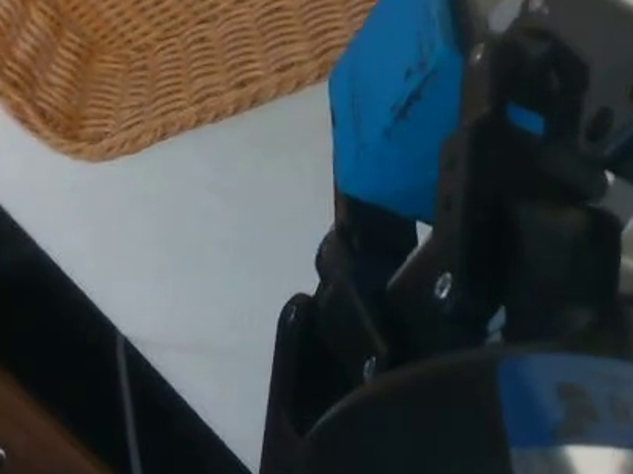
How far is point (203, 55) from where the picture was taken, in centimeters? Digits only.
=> 50.2
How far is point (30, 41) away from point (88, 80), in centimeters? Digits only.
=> 3.8
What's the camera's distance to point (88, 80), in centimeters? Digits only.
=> 53.5
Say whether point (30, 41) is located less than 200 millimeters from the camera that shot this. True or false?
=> false
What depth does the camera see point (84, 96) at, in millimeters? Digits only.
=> 531
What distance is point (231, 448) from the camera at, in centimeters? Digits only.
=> 85.4
